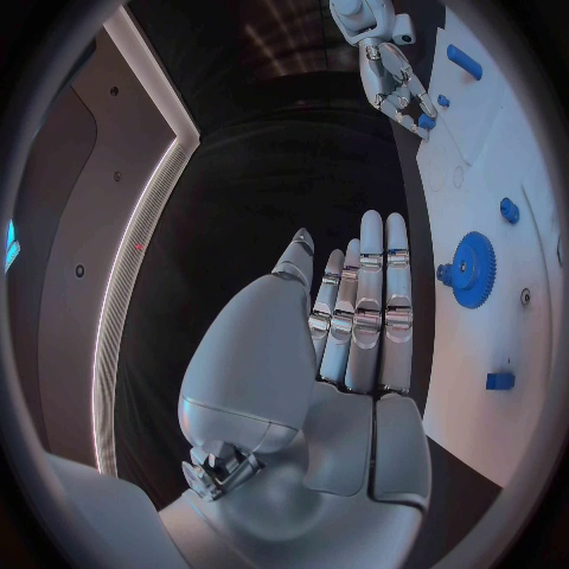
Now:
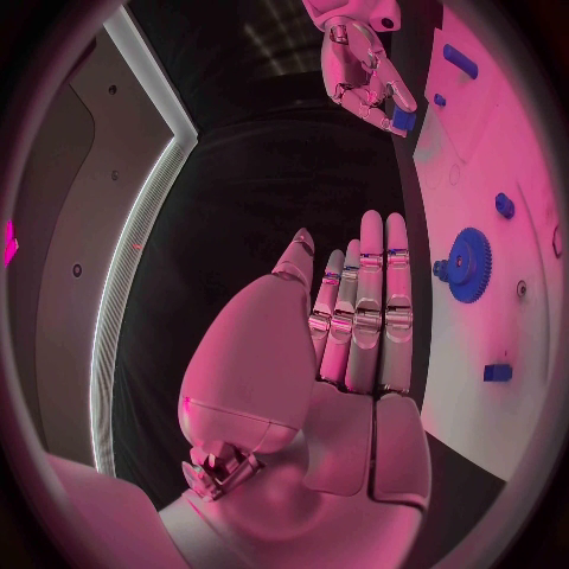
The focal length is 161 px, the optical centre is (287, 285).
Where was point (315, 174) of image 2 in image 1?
[318, 175]
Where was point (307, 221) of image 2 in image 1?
[307, 220]
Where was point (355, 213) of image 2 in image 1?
[354, 213]
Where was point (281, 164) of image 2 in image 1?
[283, 164]
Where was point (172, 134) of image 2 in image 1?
[174, 135]
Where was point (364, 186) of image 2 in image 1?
[367, 187]
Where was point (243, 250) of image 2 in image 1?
[245, 251]
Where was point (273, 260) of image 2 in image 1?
[273, 259]
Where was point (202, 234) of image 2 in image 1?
[204, 235]
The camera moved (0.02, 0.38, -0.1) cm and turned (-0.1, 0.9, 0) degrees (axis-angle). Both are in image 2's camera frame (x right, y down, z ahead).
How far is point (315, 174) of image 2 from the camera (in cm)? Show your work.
Same point in image 1: (318, 175)
Lens distortion: too large to triangulate
Estimated depth ≈ 69.6 cm
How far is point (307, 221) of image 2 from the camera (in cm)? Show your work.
Same point in image 1: (307, 220)
Lens distortion: too large to triangulate
Estimated depth ≈ 63.8 cm
